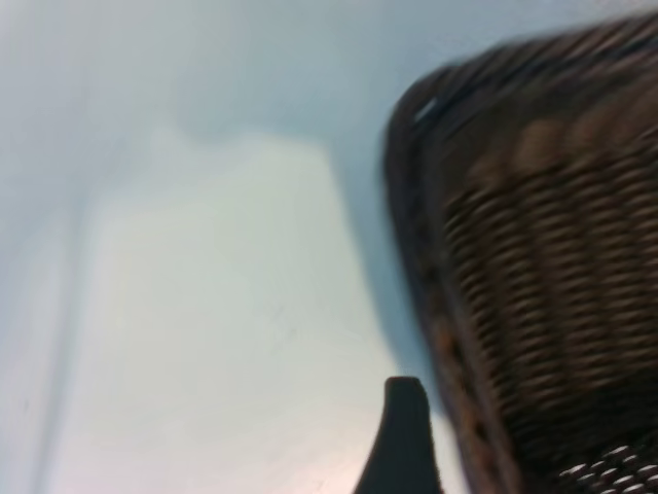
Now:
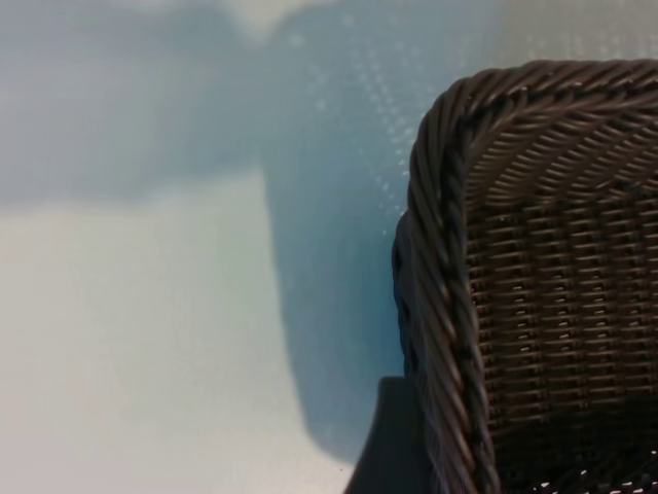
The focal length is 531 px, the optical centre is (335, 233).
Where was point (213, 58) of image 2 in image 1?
out of view
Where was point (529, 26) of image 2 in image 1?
out of view
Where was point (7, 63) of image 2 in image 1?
out of view
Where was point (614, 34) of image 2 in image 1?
out of view
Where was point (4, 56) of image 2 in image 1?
out of view
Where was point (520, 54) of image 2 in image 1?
out of view
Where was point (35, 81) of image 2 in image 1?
out of view
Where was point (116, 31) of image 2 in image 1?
out of view
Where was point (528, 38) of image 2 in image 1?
out of view
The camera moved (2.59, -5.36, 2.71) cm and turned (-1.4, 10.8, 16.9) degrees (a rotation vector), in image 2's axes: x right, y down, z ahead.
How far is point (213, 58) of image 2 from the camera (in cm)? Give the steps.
Same point in image 1: out of view, so can't triangulate
Depth by eye: about 21.4 cm
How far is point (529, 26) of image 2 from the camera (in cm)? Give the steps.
Same point in image 1: out of view, so can't triangulate
Depth by eye: about 23.3 cm
